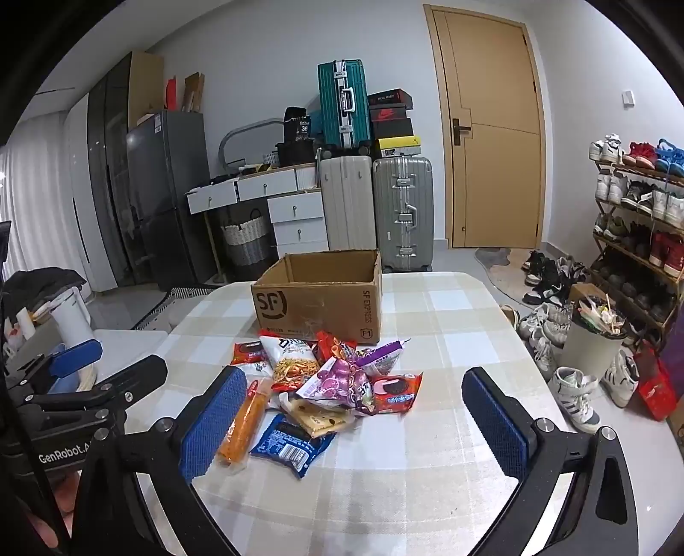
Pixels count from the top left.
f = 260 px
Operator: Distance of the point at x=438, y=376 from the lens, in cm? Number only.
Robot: 40.9
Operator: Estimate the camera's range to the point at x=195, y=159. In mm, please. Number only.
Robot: 2115
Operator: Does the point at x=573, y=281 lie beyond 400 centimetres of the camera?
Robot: nope
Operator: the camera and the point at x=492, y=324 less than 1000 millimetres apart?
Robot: yep
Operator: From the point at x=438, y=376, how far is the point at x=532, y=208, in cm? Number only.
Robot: 314.5
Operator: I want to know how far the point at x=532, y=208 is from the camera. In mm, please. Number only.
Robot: 2497
